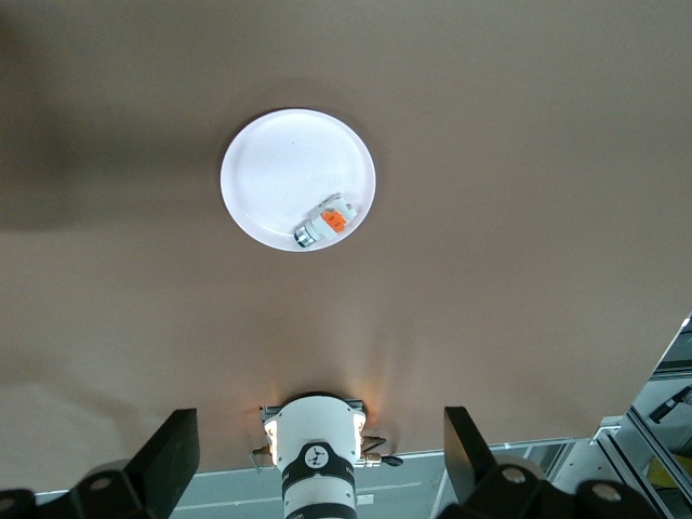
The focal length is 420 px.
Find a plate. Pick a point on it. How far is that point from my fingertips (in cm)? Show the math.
Where the fingertips would meet: pixel (320, 413), depth ≈ 16.4 cm
Plate: pixel (296, 157), depth ≈ 49.8 cm
Forward = object depth - fingertip depth = 49.8 - 16.4 = 33.4 cm
Right of the fingertips ≈ -5.0 cm
Down from the fingertips ≈ -18.4 cm
Total distance = sqrt(forward^2 + right^2 + down^2) = sqrt(33.4^2 + (-5.0)^2 + (-18.4)^2) = 38.5 cm
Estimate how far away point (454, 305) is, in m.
0.667
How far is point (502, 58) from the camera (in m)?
0.460
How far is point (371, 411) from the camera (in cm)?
80.3
